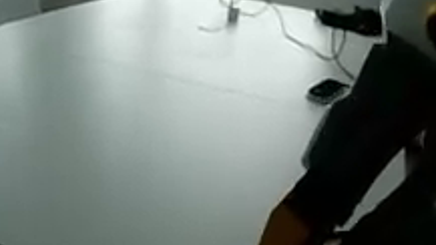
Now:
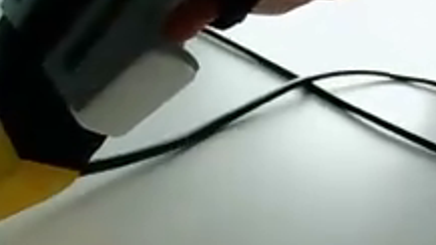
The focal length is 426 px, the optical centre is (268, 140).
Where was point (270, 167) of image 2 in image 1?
out of view
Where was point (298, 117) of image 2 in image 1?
out of view
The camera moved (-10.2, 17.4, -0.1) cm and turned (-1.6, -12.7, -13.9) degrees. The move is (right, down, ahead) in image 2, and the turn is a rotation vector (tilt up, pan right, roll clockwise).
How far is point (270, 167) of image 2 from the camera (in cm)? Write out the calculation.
In image 1: out of view, so can't triangulate
Estimated depth ≈ 23.0 cm
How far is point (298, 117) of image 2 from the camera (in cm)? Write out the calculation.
In image 1: out of view, so can't triangulate
Estimated depth ≈ 28.8 cm
